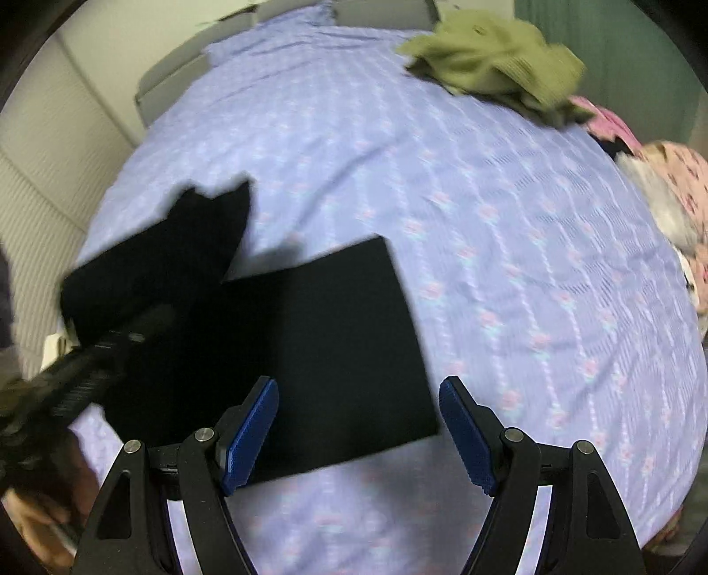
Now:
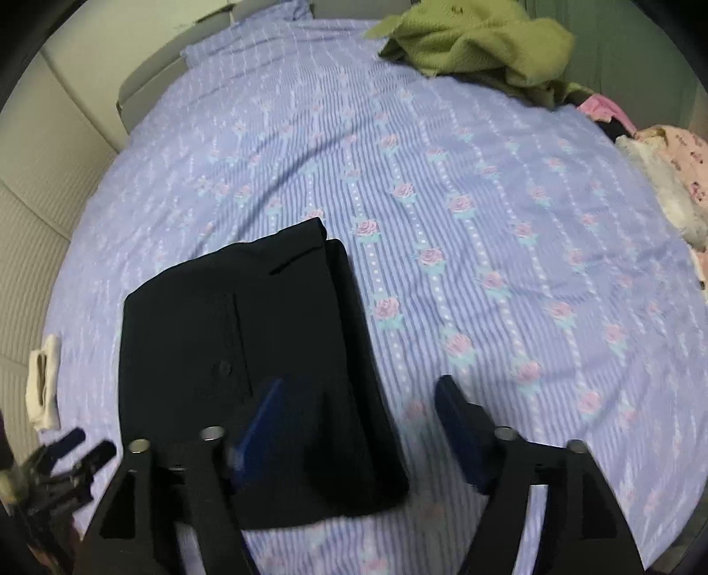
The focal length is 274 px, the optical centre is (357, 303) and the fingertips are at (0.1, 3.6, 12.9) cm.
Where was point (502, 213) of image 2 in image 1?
[520, 221]
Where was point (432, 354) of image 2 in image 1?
[468, 326]
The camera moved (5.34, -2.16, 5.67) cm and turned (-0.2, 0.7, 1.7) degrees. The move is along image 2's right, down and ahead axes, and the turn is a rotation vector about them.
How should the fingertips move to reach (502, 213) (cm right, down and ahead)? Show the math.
Match in image 1: (520, 221)
Lens distortion: too large to triangulate
Depth by eye ≈ 23.7 cm
Right of the camera ≈ 14.7 cm
Down from the camera ≈ -9.0 cm
From the fingertips = (right, down, depth) - fingertips = (14.7, -9.0, 23.7) - (0.1, 3.6, 12.9) = (14.6, -12.6, 10.8) cm
Is that point where the fingertips would close? no
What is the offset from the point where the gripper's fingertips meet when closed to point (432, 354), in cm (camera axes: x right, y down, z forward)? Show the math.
Match in image 1: (468, 326)
Lens distortion: too large to triangulate
Depth by eye ≈ 20.9 cm
Right of the camera ≈ 6.0 cm
Down from the camera ≈ 4.1 cm
From the fingertips = (right, down, depth) - fingertips = (6.0, 4.1, 20.9) - (0.1, 3.6, 12.9) = (5.9, 0.5, 8.0) cm
Is that point where the fingertips would close? no
